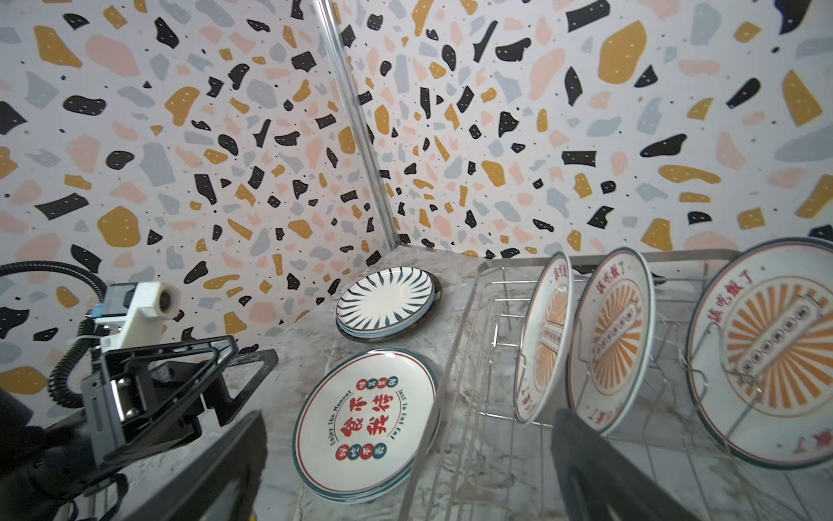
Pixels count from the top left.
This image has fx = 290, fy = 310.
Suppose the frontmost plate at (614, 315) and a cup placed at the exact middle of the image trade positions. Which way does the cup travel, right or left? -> Right
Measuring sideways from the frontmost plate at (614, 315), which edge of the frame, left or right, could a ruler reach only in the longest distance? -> Left
